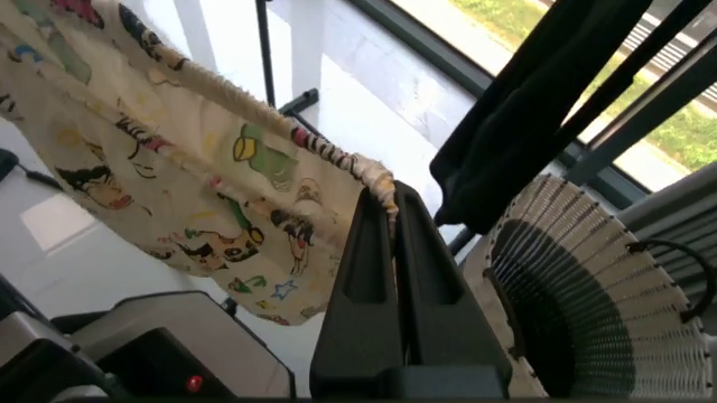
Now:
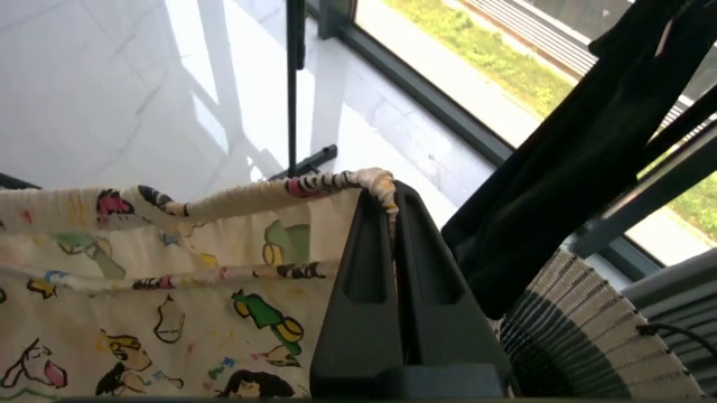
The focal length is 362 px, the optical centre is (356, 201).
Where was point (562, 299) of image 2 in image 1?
[553, 226]
